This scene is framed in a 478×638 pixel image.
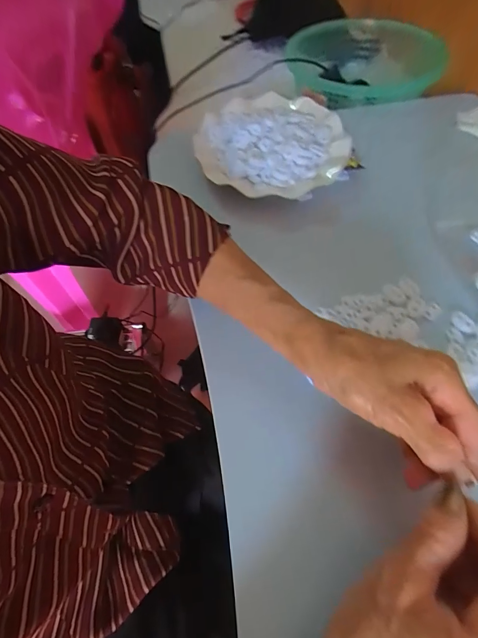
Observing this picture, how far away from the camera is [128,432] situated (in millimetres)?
382

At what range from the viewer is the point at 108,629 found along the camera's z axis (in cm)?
30.9

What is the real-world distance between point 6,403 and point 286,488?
216 millimetres

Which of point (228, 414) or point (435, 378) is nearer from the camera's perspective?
point (435, 378)

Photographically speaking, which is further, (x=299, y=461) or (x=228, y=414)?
(x=228, y=414)

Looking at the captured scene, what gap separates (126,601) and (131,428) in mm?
155

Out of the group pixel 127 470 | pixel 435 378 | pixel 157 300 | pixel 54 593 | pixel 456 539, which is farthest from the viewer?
pixel 157 300

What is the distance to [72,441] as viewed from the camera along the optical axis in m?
0.292

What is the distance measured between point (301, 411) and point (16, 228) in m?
0.255

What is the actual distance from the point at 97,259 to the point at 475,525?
342 millimetres

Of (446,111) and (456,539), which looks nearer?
(456,539)

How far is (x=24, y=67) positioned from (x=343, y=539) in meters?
0.839

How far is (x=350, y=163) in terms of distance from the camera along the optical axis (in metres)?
0.401

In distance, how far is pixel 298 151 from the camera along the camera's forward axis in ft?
1.280

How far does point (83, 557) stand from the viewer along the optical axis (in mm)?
282

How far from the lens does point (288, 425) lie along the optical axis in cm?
30.2

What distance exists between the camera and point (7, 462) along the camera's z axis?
21.3 centimetres

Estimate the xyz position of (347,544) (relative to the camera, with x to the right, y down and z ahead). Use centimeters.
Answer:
(7.6, 15.9, 24.3)

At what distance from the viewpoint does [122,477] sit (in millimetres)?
362

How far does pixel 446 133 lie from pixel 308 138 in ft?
0.579

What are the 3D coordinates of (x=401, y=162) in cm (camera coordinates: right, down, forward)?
(18.7, -18.0, 39.7)

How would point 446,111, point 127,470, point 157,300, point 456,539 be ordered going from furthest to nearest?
point 157,300 > point 446,111 > point 127,470 > point 456,539

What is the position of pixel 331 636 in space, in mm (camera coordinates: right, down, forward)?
(46, 157, 171)
